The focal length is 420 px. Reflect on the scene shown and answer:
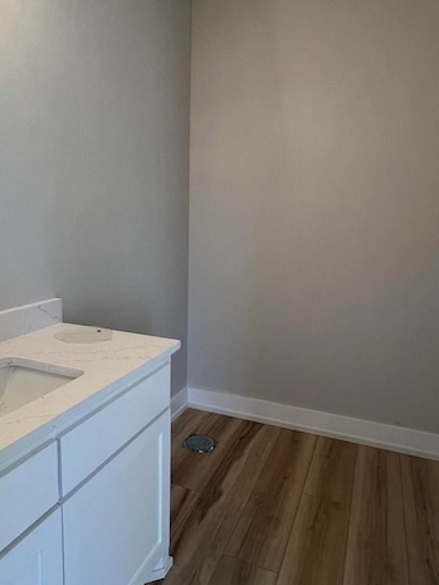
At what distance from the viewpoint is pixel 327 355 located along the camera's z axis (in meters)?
2.56

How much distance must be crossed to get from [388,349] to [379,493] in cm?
74

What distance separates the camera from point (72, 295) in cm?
168

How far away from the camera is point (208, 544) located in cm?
170

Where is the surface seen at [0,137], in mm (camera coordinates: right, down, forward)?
(-724, -511, 1290)

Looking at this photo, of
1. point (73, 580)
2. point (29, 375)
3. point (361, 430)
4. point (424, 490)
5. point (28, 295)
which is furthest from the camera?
point (361, 430)

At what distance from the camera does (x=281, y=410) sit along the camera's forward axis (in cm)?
271

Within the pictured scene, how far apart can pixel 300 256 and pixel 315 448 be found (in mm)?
1108

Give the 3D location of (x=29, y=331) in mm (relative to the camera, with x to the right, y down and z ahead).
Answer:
(-688, 137, 1449)

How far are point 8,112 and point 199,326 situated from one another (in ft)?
5.94

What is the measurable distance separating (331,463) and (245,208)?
59.9 inches

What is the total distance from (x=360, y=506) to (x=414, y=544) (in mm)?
251

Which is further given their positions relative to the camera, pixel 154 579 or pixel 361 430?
pixel 361 430

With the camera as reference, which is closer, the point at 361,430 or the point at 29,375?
the point at 29,375

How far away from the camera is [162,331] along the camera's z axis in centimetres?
250

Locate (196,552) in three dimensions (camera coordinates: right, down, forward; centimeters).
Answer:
(-10, 100, 166)

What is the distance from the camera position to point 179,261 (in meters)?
2.63

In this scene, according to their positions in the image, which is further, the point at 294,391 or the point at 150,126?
the point at 294,391

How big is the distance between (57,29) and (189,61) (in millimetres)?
1197

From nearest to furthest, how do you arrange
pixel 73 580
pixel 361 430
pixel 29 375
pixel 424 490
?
pixel 73 580 < pixel 29 375 < pixel 424 490 < pixel 361 430

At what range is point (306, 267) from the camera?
252cm

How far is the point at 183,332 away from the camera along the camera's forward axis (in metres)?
2.78

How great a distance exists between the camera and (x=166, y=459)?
56.6 inches
